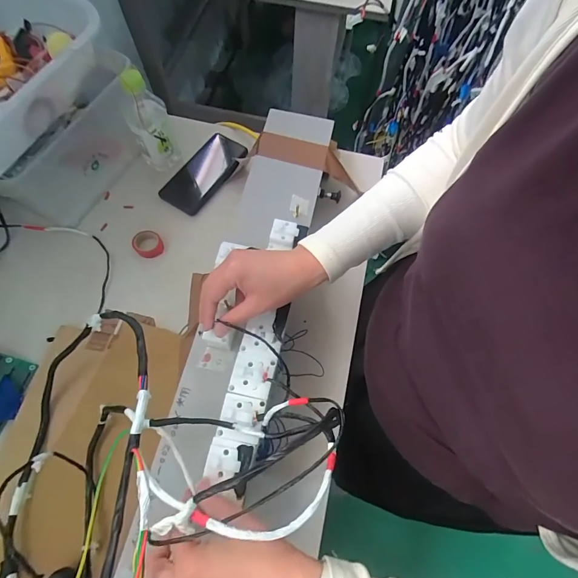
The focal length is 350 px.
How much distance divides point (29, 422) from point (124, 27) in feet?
3.413

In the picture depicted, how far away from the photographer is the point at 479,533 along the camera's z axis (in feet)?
1.364

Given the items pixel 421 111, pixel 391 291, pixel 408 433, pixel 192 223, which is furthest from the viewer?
pixel 421 111

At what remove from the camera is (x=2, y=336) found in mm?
520

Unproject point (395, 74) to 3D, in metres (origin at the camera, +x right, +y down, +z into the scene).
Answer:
(0.285, -0.571, 0.938)

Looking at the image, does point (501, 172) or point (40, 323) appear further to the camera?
point (40, 323)

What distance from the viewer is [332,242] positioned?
385mm

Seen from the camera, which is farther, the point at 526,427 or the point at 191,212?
the point at 191,212

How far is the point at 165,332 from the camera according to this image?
1.648 ft

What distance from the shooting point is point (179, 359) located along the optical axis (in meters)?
0.488

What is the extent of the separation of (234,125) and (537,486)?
26.45 inches

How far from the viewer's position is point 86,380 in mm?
491

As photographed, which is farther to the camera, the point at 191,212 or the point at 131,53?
the point at 131,53

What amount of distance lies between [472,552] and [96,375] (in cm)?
52.2

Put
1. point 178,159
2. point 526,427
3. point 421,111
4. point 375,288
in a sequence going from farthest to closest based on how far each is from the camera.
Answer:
point 421,111, point 178,159, point 375,288, point 526,427

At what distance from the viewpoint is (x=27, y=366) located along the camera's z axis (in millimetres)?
498

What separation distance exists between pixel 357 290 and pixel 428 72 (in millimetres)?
615

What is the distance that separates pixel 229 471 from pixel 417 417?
0.197 metres

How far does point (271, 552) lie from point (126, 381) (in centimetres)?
32.0

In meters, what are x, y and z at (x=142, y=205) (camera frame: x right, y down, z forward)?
(-0.251, -0.143, 0.602)

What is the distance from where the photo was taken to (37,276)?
1.842 ft

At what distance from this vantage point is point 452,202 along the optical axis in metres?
0.261

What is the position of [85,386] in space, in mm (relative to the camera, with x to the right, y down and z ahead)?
(-283, 135, 489)
